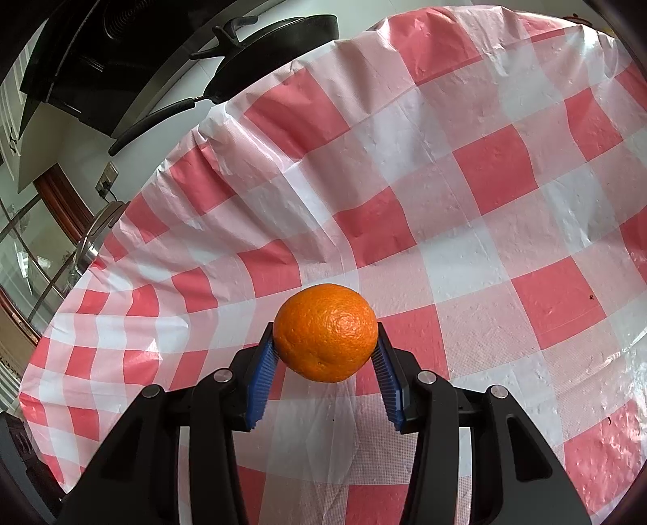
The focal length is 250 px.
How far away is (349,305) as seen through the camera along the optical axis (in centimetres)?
9.5

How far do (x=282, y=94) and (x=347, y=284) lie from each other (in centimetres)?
15.5

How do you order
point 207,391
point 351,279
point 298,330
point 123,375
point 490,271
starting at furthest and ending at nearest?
1. point 123,375
2. point 351,279
3. point 490,271
4. point 298,330
5. point 207,391

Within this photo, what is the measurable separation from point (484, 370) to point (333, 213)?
15.8cm

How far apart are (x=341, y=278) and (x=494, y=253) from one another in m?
0.129

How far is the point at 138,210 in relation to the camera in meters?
0.207

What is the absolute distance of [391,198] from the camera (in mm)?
183

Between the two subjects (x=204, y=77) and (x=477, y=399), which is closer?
(x=477, y=399)

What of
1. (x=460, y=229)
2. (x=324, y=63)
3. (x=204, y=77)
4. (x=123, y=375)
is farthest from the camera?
(x=204, y=77)

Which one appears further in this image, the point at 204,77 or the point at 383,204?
the point at 204,77

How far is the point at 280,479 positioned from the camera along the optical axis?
0.356ft

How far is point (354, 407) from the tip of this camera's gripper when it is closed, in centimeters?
4.8

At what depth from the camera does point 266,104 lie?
0.137 m

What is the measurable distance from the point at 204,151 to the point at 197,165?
0.016 meters

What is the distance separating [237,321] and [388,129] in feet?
0.740

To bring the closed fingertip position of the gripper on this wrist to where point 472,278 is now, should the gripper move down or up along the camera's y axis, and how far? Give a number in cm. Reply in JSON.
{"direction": "up", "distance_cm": 2.9}

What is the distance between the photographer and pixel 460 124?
0.132m

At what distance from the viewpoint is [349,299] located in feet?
0.320

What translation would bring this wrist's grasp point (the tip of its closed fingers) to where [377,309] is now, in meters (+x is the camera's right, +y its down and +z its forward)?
(0.036, -0.006, 0.046)

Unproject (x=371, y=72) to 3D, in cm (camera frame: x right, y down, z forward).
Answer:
(2.8, -12.0, 11.6)

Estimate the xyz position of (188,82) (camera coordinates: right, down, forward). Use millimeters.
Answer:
(-449, -605, 552)

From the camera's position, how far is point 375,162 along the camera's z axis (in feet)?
0.528

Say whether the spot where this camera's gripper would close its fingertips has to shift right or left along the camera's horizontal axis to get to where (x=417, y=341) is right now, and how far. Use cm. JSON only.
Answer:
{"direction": "right", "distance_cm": 5.5}

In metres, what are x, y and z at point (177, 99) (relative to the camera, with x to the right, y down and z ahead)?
(-0.503, -0.572, 0.588)

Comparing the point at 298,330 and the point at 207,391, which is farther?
the point at 298,330

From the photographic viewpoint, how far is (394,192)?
0.588ft

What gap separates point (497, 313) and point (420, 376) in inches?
3.55
